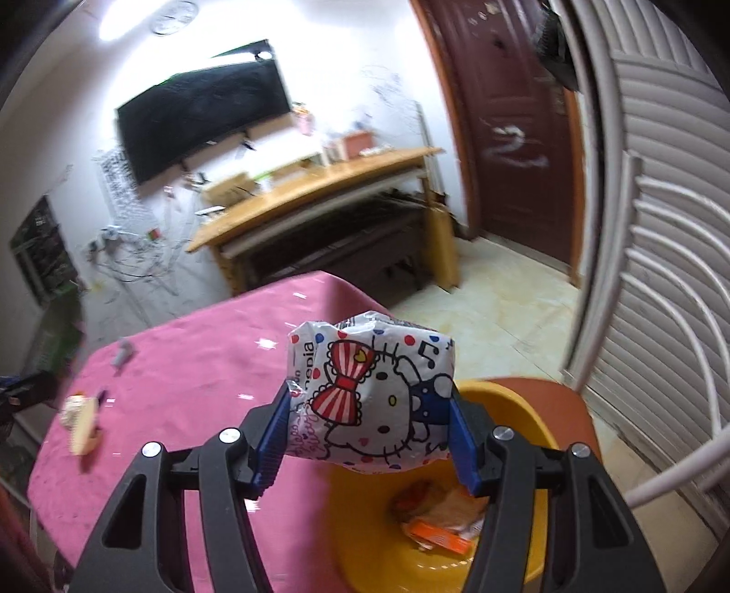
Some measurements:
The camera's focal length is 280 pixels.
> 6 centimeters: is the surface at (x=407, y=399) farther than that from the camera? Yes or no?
Yes.
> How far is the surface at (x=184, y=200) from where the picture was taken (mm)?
1247 millimeters.
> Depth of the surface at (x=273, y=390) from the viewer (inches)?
7.7 inches.
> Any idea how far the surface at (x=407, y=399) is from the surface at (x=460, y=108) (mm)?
1859 millimeters.
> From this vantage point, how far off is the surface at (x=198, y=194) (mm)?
1271 millimeters.
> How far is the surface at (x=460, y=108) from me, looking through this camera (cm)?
132.2 centimeters.
